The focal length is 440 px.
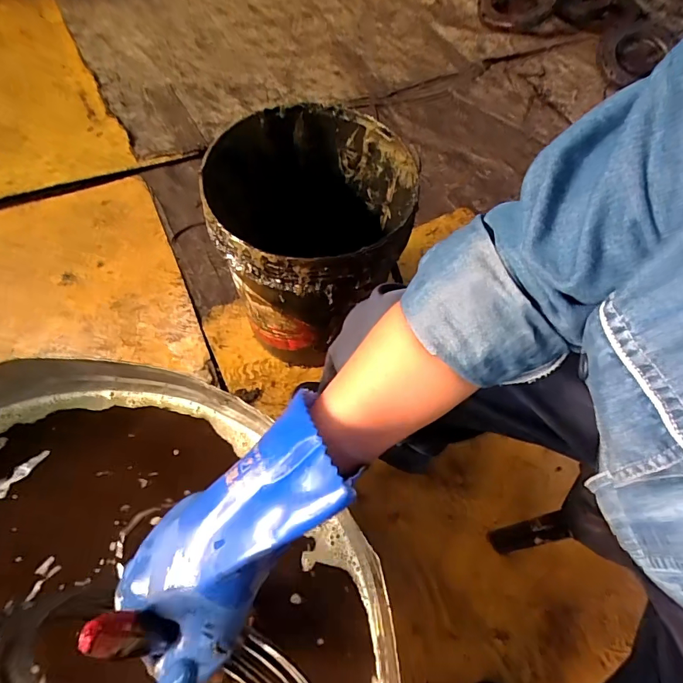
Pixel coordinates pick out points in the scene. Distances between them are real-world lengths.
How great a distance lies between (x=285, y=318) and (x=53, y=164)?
799 millimetres

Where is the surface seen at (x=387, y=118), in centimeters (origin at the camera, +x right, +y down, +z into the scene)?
(10.5, -50.8, 101.1)

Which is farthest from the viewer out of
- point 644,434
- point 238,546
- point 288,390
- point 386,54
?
point 386,54

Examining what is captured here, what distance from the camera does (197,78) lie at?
1.112 metres

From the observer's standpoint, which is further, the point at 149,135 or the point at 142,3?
the point at 142,3

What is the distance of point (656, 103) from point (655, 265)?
74 mm

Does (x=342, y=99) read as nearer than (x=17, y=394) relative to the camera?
No

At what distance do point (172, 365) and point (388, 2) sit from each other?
98.3 centimetres

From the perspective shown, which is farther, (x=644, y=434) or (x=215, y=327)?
(x=215, y=327)

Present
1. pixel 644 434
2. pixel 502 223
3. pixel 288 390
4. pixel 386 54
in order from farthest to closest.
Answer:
pixel 386 54 → pixel 288 390 → pixel 502 223 → pixel 644 434

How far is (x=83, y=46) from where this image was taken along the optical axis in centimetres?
129.2

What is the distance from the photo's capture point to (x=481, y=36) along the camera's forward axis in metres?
1.099

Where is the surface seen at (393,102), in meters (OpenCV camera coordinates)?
(0.120, -0.547, 1.016)

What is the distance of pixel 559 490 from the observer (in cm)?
72.3

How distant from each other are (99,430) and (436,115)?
95.6 cm

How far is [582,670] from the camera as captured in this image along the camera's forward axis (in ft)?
2.075

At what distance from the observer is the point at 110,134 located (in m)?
1.078

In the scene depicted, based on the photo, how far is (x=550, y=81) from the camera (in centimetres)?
119.3

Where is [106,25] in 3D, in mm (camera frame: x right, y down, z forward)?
(-690, -929, 1308)

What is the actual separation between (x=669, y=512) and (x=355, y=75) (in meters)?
1.070

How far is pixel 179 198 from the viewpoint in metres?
1.005

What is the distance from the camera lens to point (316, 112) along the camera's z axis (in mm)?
629

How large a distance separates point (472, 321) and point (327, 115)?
0.473 metres
